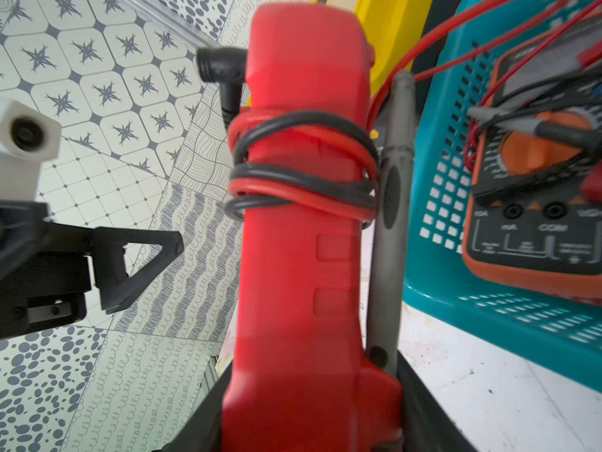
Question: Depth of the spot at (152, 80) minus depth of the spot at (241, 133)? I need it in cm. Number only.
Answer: 54.5

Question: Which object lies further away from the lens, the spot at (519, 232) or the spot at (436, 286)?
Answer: spot at (436, 286)

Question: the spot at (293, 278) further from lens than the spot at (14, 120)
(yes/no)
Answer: No

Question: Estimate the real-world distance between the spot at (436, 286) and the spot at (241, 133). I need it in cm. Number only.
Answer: 15.8

